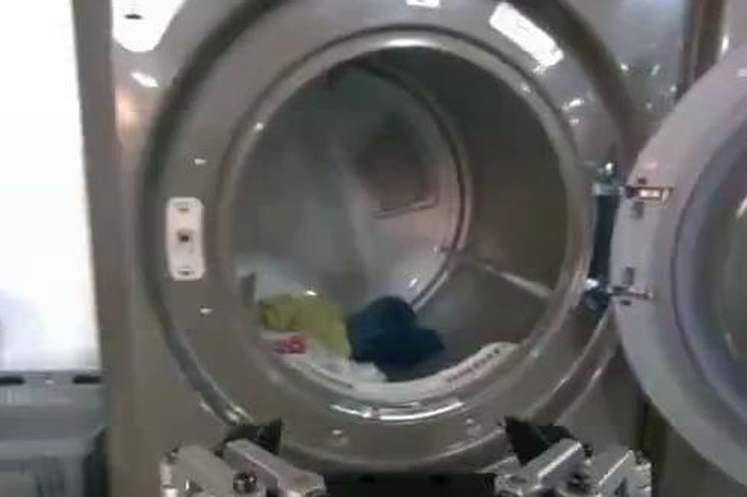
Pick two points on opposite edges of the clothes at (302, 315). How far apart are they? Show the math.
Actual size ≈ 3.3 cm
Edges: (260, 301), (345, 329)
Size in the image = √((345 - 260)² + (329 - 301)²) = 89 px
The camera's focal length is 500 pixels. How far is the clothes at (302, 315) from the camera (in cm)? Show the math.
Depth = focal length · actual size / size in the image = 500 · 3.3 / 89 = 18.5 cm
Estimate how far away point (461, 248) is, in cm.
19.6
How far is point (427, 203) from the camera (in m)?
0.198
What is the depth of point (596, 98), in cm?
9.8
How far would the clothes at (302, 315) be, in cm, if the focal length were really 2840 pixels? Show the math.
Depth = focal length · actual size / size in the image = 2840 · 3.3 / 89 = 105.3 cm
